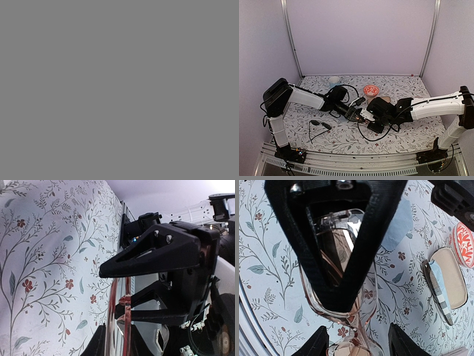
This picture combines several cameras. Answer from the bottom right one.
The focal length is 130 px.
Lining my fingers up with the beige oblong case at pixel (x=450, y=277) takes a sideways move of 20.7 cm right.
Moving straight along its axis, the tool tip reaches the level of the beige oblong case at pixel (x=450, y=277) after 13.1 cm.
